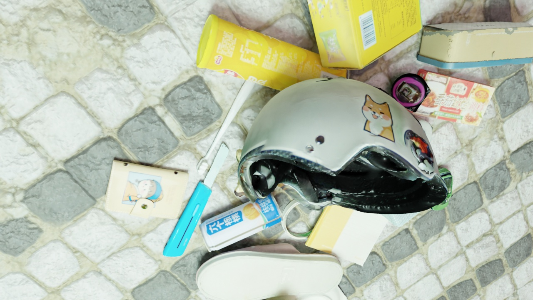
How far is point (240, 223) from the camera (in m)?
0.617
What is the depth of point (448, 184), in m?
0.733
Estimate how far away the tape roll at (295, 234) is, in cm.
70.0
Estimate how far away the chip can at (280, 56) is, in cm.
54.5
